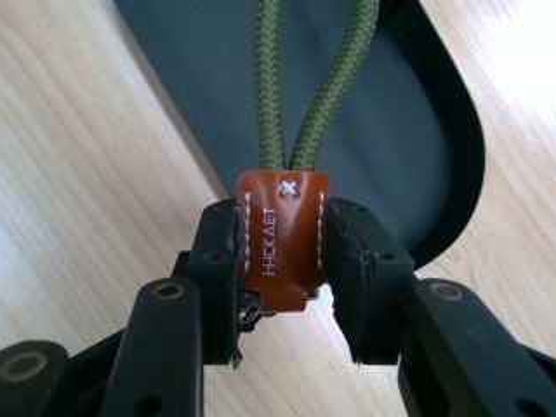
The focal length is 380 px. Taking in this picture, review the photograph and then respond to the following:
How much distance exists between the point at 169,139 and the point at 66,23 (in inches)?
3.66

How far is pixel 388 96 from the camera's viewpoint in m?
0.252

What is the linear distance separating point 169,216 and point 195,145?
47 mm

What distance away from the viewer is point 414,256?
250mm

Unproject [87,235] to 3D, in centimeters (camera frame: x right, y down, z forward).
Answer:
(-11.5, 1.6, 22.1)

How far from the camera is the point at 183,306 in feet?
0.211

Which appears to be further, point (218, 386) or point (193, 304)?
point (218, 386)

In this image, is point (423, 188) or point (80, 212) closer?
point (80, 212)

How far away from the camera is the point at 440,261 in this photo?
25.9 cm

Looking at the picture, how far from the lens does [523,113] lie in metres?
0.268

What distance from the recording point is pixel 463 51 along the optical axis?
26.0 cm

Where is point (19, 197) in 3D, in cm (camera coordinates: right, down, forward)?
(-15.4, -0.7, 21.4)

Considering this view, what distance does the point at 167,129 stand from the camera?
229 mm

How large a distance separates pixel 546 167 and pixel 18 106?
345 mm

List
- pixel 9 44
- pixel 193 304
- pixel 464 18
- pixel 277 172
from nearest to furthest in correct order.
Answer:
pixel 193 304 → pixel 277 172 → pixel 9 44 → pixel 464 18

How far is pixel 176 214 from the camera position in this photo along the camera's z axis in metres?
0.230

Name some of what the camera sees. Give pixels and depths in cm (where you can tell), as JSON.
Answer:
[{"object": "doubled green cord", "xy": [325, 105]}, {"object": "tray", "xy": [405, 157], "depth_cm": 25.4}]

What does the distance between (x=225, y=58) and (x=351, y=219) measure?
180 millimetres
